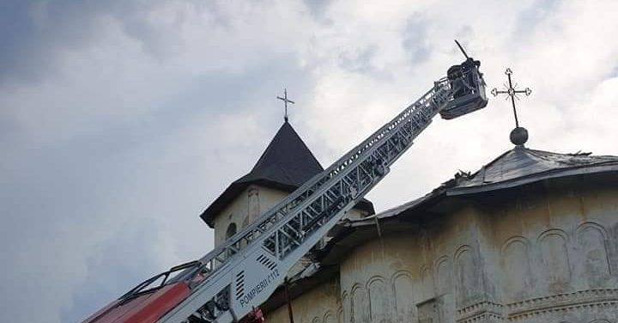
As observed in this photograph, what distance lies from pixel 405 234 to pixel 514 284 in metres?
2.78

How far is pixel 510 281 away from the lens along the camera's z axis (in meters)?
16.9

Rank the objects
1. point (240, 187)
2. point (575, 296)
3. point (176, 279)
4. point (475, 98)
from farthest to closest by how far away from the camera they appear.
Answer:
point (240, 187) > point (475, 98) > point (575, 296) > point (176, 279)

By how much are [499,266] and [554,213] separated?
4.94 ft

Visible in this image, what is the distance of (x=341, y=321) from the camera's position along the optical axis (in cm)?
2028

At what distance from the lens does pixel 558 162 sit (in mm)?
18109

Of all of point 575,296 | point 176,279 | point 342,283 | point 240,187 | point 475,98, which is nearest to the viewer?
point 176,279

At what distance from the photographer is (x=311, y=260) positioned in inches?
855

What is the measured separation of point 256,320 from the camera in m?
13.9

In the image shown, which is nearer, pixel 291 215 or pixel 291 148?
pixel 291 215

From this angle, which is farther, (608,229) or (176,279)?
(608,229)

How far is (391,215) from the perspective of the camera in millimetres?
18141

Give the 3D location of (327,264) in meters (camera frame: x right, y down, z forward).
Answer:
(0.43, 2.39, 20.12)

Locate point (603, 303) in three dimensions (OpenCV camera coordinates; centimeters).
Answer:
(544, 262, 1597)

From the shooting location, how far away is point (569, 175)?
16609 mm

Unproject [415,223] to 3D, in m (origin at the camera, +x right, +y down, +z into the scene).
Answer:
(2.23, 1.31, 18.23)

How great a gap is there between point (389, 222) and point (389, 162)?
53.3 inches

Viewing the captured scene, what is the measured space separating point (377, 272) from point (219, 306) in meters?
6.52

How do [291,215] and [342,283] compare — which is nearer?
[291,215]

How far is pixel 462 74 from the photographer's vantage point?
77.8ft

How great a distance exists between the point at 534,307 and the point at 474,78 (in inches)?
346

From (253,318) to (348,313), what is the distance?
554cm

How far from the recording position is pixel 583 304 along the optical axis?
16.1 m
